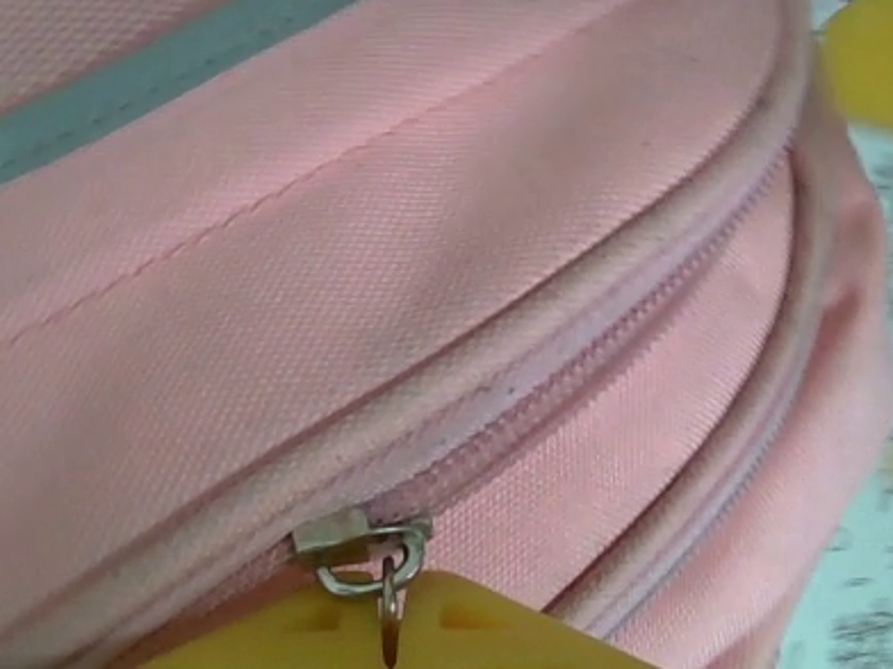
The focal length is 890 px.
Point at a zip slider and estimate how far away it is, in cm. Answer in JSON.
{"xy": [342, 540], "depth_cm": 8.7}
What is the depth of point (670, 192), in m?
0.106
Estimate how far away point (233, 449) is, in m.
0.087
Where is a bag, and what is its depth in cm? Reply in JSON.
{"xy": [190, 153], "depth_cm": 9.3}
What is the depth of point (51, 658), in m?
0.079
